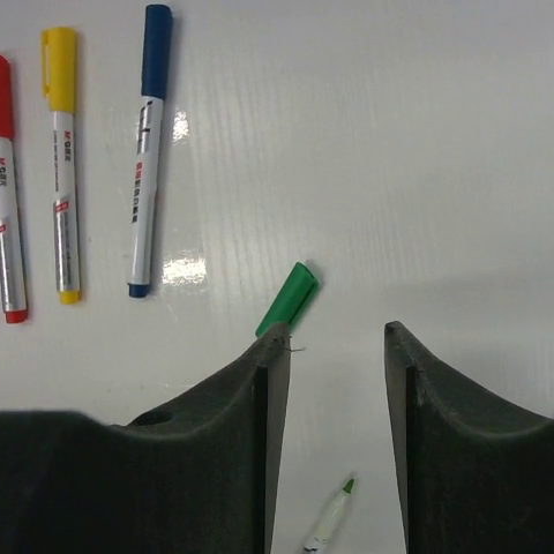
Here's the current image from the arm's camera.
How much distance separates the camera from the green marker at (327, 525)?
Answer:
It's 0.226 m away.
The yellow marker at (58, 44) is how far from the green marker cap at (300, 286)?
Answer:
I'd say 0.172 m.
